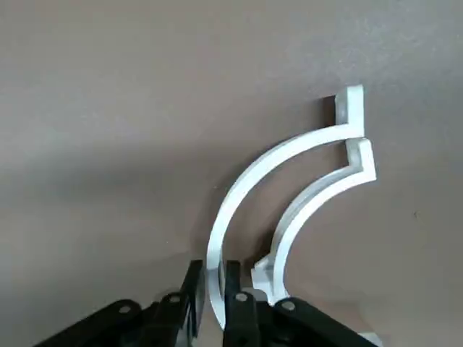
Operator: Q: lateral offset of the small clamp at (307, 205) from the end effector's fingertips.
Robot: Right 4.9 centimeters.
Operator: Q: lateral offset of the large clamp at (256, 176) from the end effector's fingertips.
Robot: Right 2.1 centimeters.
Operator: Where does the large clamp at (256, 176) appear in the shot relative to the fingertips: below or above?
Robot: Above.
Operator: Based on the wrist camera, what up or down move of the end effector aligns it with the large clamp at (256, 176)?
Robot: Up 5.4 centimeters.
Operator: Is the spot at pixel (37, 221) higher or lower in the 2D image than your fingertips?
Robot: Higher.
